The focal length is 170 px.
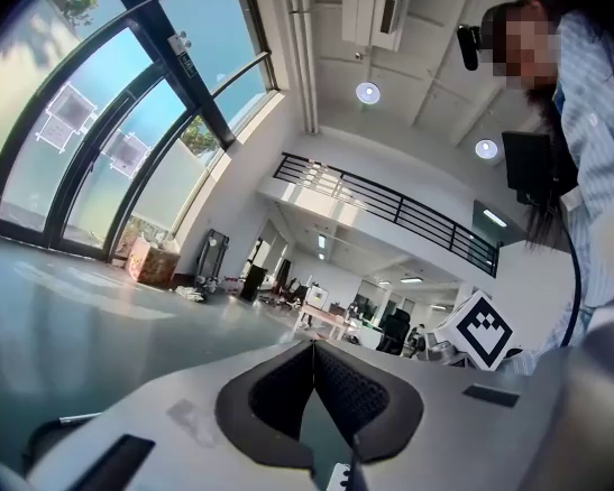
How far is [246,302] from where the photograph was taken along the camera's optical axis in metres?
3.656

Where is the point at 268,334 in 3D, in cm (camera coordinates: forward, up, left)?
(231.7, -133.0, 57.8)

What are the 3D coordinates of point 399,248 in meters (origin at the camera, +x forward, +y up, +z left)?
(3.234, -0.040, -1.885)

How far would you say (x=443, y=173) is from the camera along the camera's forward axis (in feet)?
11.075

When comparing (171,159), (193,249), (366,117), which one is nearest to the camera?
(171,159)

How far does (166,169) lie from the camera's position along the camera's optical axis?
1.968 metres

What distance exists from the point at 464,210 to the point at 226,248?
5.741 metres

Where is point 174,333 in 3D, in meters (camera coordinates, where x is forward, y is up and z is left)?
(1.205, -0.781, 1.213)

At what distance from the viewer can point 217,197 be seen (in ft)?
9.275

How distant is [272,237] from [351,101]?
5.119 m

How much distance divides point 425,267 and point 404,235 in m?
1.487

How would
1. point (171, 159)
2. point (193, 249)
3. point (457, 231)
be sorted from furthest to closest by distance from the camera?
point (457, 231) > point (193, 249) > point (171, 159)

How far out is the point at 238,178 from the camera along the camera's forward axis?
3157 mm

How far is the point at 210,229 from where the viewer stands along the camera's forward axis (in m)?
2.961

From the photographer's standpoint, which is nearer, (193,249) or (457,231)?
(193,249)

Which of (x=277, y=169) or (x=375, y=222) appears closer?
(x=375, y=222)

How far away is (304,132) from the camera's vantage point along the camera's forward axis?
14.567 feet

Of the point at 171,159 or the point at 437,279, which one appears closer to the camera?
the point at 171,159

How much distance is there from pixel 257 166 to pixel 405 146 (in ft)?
11.932

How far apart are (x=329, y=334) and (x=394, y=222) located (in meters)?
3.119

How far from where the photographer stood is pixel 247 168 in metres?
3.268

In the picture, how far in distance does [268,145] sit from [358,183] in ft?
7.340

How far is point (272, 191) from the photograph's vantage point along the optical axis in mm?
3831
